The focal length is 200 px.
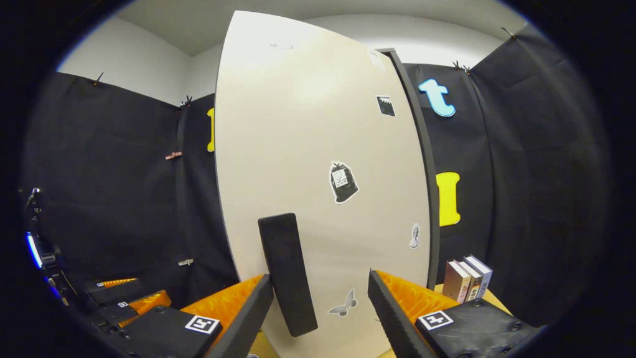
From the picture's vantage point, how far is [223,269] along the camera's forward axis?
85.0cm

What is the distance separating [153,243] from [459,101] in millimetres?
1811

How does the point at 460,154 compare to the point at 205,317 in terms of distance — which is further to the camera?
the point at 460,154

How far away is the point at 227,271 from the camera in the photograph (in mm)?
854

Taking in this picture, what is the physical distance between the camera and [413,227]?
27.4 centimetres

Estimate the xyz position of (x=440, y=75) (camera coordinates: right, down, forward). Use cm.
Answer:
(65.5, -63.7, 77.5)

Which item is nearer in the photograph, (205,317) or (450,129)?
(205,317)

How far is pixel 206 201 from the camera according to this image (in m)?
0.885

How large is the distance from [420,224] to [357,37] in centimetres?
122.8

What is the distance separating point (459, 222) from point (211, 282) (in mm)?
1305

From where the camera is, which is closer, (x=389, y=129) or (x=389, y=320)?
(x=389, y=320)

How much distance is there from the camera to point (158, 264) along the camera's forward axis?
0.726m

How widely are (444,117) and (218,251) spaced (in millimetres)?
1347

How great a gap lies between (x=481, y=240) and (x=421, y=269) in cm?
77.5

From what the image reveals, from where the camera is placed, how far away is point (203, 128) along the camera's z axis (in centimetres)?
94.0

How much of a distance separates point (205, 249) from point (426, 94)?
1.427 m

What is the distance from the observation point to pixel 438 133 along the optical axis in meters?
0.785

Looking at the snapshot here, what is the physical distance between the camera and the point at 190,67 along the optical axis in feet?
3.433

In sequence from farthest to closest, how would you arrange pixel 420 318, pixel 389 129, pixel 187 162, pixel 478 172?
1. pixel 187 162
2. pixel 478 172
3. pixel 389 129
4. pixel 420 318

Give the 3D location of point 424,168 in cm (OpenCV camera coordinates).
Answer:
(18.7, -2.2, 31.5)

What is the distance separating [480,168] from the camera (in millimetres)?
723

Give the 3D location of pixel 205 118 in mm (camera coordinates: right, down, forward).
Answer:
(-633, -393, 947)

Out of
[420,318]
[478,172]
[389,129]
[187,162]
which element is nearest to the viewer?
[420,318]
